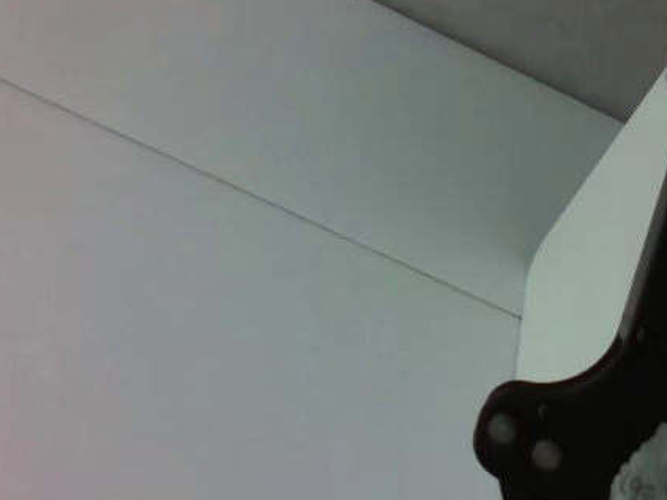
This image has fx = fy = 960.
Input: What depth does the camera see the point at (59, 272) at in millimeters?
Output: 694 millimeters
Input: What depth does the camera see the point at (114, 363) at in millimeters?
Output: 658 millimeters
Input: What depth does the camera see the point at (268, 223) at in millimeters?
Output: 796 millimeters
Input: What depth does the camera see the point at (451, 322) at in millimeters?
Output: 792 millimeters
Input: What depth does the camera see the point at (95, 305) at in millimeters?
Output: 686 millimeters
